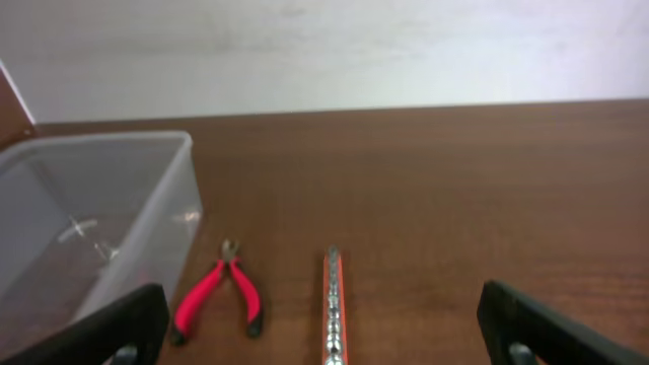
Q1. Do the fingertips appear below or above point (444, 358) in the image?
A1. above

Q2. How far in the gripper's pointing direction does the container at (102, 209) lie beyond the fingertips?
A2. 26.7 cm

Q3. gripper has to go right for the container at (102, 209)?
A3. no

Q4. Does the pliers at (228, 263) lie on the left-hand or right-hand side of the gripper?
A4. left

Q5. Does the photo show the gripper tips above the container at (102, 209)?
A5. no

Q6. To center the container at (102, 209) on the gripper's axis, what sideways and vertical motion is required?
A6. left: 26.8 cm; down: 12.8 cm

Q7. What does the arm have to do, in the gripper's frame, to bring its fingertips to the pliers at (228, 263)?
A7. left: 9.3 cm; down: 13.5 cm; forward: 17.9 cm

